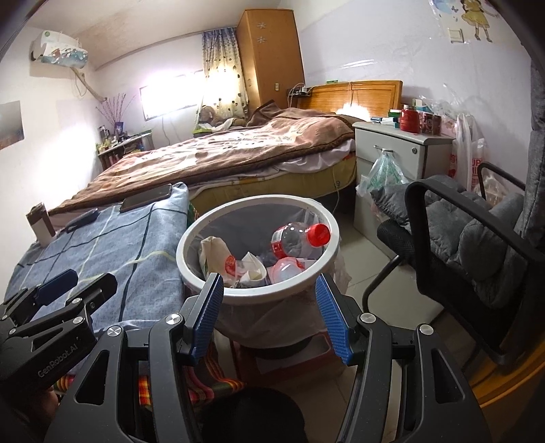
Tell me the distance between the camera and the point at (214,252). 32.5 cm
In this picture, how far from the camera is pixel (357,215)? 103.2 cm
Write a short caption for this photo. A robotic gripper hovers near a bin in a lived-in bedroom.
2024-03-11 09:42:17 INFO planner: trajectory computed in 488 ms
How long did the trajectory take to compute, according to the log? 488 ms
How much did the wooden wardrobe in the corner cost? The photo can't show what the wardrobe cost.
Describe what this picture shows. A black gripper reaches toward a white bin holding a bottle and some wrappers, in a bedroom with a bed, a cloth-covered table and a black chair.
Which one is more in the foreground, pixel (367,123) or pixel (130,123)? pixel (367,123)
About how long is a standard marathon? About 42.2 kilometres
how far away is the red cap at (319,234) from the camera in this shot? 26.5 cm
